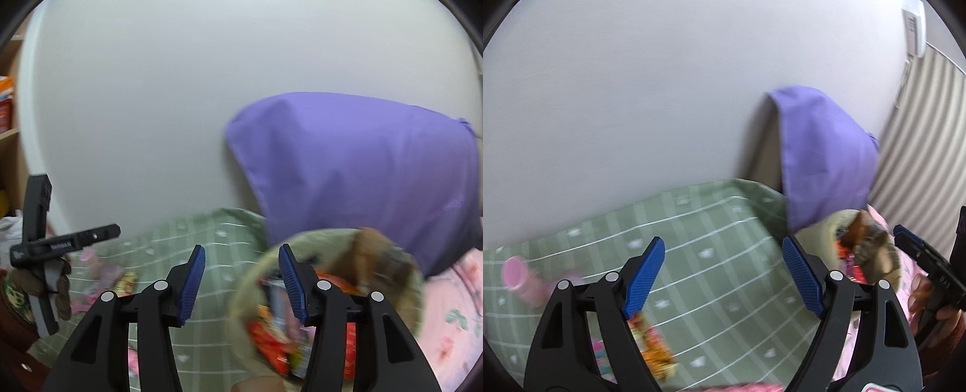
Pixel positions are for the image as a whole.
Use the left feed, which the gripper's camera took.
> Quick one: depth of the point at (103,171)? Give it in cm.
Approximately 37.2 cm.
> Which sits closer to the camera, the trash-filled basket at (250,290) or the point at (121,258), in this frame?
The trash-filled basket at (250,290).
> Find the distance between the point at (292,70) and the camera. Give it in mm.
Approximately 320 mm.
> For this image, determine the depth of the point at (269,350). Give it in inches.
Approximately 6.0 in.
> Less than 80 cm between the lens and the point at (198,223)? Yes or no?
Yes.
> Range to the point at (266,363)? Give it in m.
Approximately 0.146 m.
